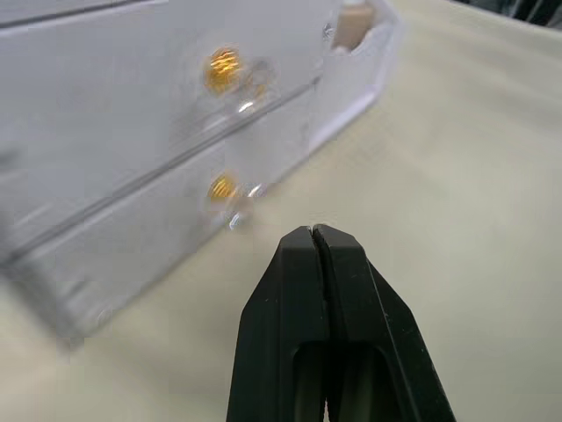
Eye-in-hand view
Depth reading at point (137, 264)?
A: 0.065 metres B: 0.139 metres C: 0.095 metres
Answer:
B
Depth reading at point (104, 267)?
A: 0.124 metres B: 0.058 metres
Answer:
A
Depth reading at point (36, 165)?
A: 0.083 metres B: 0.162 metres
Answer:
A
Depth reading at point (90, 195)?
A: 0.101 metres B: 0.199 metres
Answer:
A
